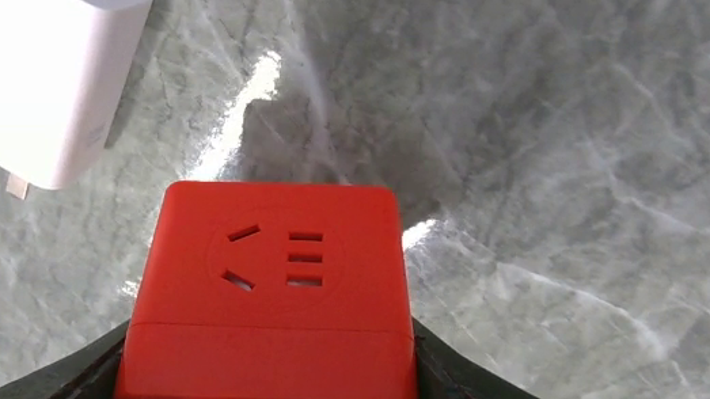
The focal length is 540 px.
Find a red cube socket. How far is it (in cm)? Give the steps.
Location: (268, 326)
Opposite edges: (128, 333), (413, 343)
Span in pixels = sqrt((413 - 128)**2 + (343 - 333)**2) = 285 px
Actual span ~ 5.8 cm
Depth = focal length * actual span / span in pixels = 540 * 5.8 / 285 = 11.0 cm
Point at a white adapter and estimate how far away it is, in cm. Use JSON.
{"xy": [12, 54], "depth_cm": 13.0}
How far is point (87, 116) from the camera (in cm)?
14.1
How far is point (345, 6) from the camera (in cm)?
13.7
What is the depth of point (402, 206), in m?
0.16
